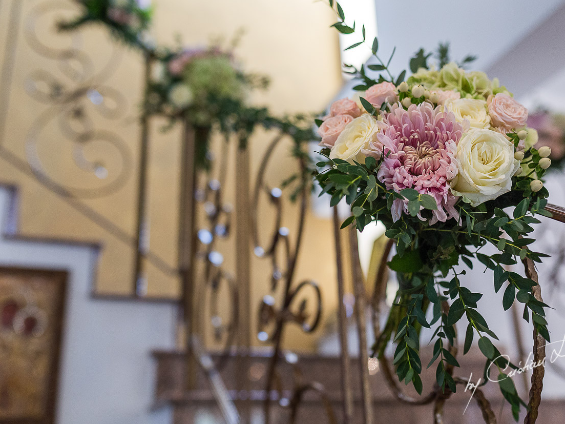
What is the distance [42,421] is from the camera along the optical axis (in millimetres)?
2185

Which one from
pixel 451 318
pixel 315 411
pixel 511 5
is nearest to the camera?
pixel 451 318

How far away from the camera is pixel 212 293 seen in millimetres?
2205

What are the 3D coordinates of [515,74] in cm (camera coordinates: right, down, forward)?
(80, -47, 193)

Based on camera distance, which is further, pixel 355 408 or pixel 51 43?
pixel 51 43

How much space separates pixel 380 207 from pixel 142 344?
1.80m

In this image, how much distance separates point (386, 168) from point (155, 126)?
3.16 metres

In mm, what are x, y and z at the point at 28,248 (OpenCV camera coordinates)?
(-1043, 151, 2397)

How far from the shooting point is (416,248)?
828 millimetres

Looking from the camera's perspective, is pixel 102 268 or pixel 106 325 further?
pixel 102 268

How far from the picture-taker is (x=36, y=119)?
3355 millimetres

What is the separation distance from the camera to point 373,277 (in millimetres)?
3450

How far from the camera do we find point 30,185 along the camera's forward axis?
322 centimetres

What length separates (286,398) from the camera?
172 centimetres

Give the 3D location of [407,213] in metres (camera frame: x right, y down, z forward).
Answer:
(0.17, 0.00, 0.78)

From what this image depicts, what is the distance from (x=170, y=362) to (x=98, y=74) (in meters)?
2.09

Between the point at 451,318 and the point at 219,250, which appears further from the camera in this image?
the point at 219,250

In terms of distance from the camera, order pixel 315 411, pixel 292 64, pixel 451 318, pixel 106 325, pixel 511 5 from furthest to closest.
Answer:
pixel 292 64, pixel 106 325, pixel 315 411, pixel 511 5, pixel 451 318

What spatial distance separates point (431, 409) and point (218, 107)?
1.41 meters

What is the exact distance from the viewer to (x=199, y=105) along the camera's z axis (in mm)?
2447

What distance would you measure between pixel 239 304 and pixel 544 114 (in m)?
1.44

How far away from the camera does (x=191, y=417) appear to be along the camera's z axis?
190cm

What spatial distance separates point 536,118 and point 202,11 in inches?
107
